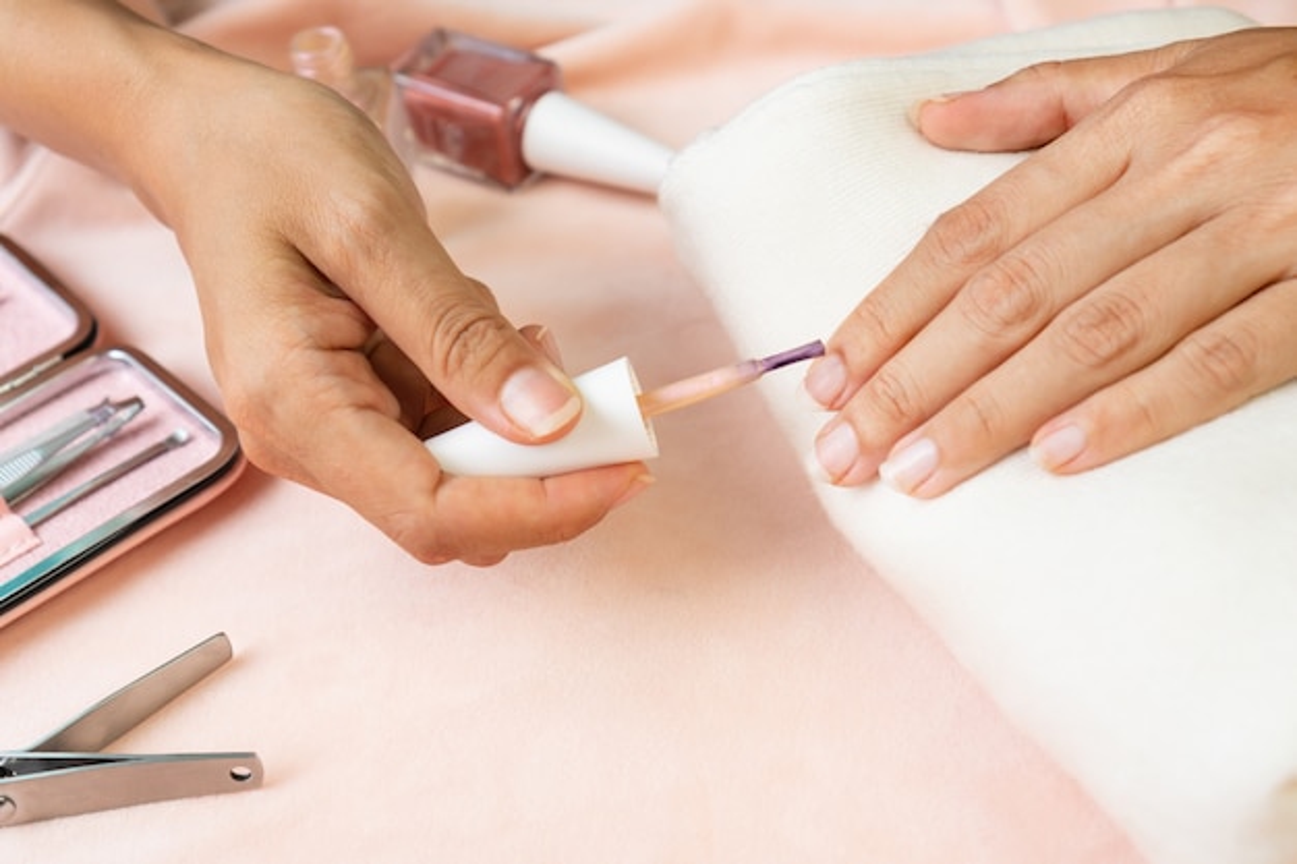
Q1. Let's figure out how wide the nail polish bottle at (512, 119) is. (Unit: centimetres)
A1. 3.0 centimetres

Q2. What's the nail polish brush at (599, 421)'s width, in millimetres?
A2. 14 millimetres

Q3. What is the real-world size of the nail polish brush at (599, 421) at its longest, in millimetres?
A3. 62 millimetres

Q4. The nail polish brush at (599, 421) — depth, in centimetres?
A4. 31.2 centimetres

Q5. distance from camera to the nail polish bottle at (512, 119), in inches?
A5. 17.2 inches

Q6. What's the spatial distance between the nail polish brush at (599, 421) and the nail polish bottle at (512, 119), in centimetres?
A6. 14.2 centimetres

